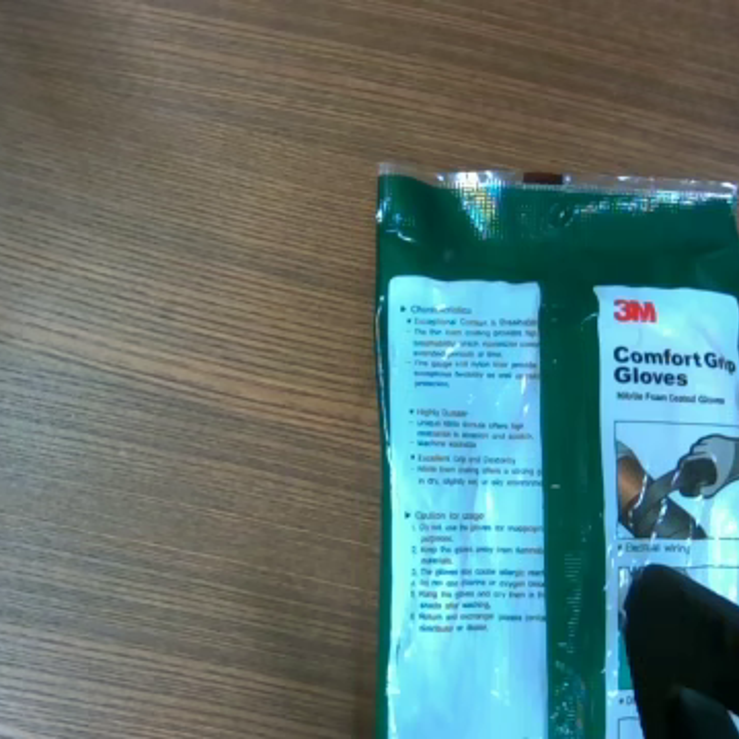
With the gripper at the image centre, which of its sides is more likely to bump the package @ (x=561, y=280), left or right?
right
For someone behind the camera facing the same way, is the package on their left-hand side?
no
